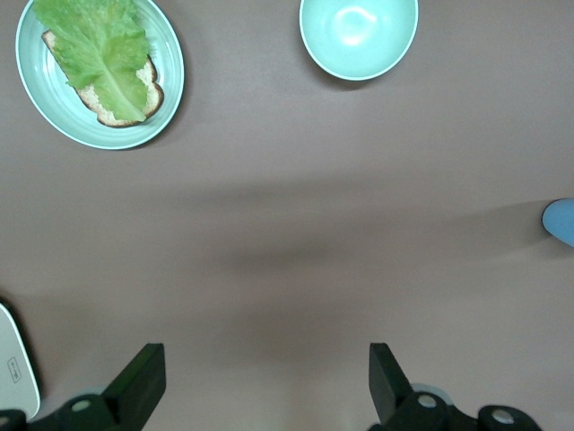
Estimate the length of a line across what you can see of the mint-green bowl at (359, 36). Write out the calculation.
Real size ≈ 12.6 cm
Edges: (303, 40), (412, 40)
Size in the image = 412 − 303 = 109 px
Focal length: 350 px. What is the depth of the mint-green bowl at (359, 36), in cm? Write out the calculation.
Distance from the camera = focal length × real size ÷ size in the image = 350 × 12.6 ÷ 109 = 40.5 cm
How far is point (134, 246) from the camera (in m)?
0.513
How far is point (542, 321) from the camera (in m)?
0.569
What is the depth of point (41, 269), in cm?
51.8
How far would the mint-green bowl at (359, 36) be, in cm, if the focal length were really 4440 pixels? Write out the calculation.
Distance from the camera = focal length × real size ÷ size in the image = 4440 × 12.6 ÷ 109 = 513.2 cm
